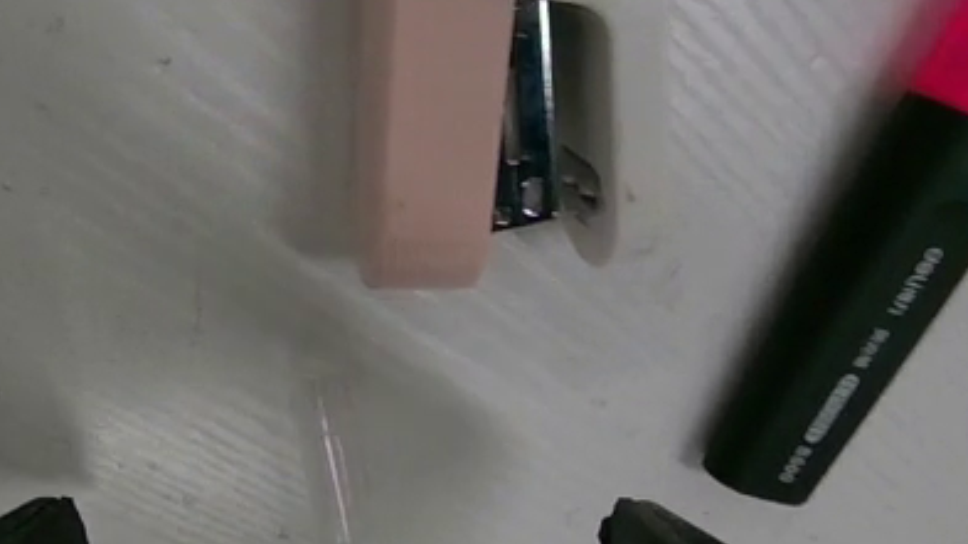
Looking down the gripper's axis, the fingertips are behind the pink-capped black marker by 4.0 centimeters.
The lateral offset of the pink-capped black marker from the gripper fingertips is 9.4 centimeters right.
